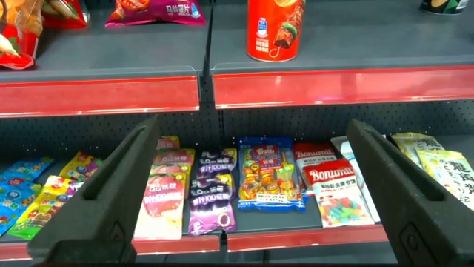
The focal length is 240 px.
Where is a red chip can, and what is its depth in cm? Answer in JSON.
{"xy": [275, 30], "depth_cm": 27.0}
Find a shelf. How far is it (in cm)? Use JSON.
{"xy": [355, 41], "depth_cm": 32.7}
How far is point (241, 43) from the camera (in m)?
0.34
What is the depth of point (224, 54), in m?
0.31
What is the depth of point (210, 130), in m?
0.72
